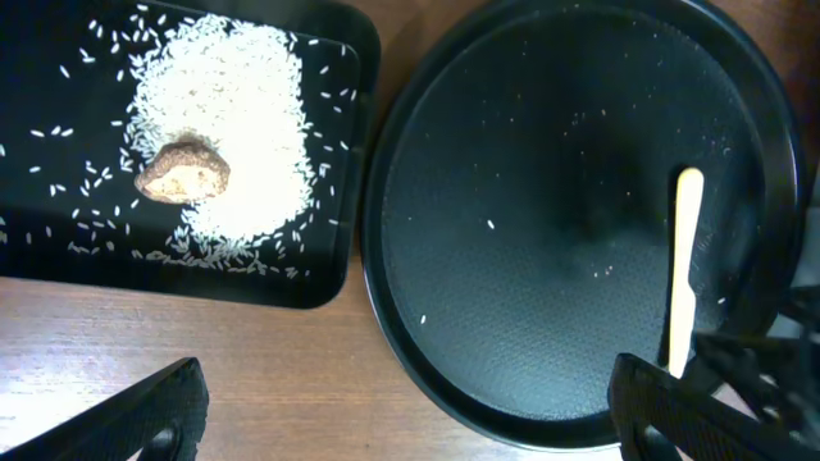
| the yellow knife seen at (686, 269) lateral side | right |
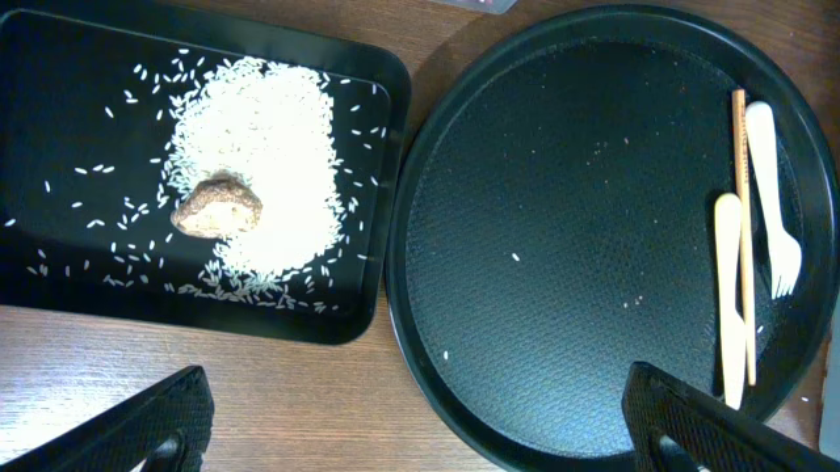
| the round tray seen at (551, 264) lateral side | right |
